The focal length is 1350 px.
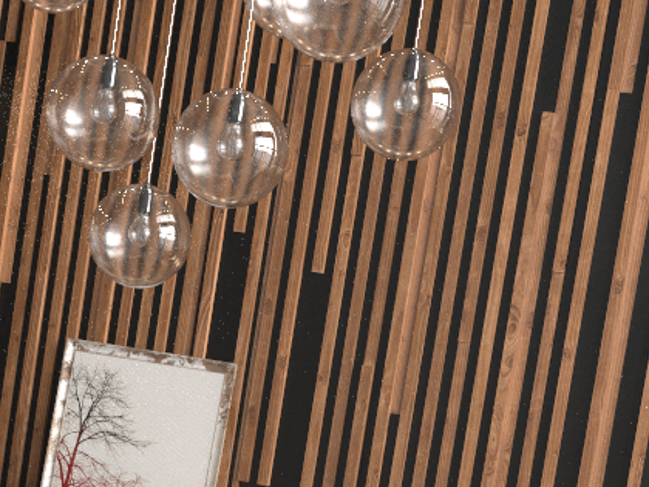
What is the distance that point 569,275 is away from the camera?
16.4ft

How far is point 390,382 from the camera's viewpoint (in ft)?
16.7

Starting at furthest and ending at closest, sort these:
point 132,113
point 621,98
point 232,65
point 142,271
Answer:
point 232,65 → point 621,98 → point 142,271 → point 132,113

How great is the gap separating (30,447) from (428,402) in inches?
65.1

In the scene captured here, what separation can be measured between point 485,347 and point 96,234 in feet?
7.46

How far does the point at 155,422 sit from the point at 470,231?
141cm

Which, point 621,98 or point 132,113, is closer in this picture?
point 132,113

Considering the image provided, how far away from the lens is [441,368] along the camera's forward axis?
5058 mm

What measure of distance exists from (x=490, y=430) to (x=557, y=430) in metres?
0.24

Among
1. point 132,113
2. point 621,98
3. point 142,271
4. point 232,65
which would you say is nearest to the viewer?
point 132,113

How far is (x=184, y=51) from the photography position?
5.45 m

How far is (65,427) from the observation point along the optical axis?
5324mm

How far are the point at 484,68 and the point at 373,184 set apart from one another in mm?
576

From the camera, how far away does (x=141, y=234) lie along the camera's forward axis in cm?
304

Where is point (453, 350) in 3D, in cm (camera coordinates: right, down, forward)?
(48, 40, 507)

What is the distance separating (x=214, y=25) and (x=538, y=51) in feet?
4.14

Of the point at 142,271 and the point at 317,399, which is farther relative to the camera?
the point at 317,399

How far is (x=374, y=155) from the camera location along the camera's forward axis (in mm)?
5221

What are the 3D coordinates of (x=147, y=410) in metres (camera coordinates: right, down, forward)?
(-0.70, 0.65, 5.26)

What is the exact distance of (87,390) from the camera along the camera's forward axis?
5.33 m

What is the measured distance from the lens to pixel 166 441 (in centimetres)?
522

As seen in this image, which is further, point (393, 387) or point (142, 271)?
point (393, 387)

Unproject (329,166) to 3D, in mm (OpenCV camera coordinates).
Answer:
(16, -285, 5246)
